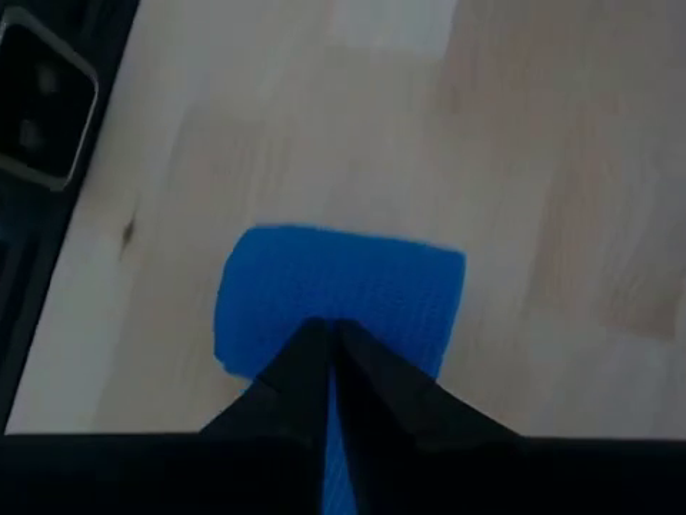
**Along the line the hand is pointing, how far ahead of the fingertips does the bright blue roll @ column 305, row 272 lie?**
Looks like 1.9 centimetres.

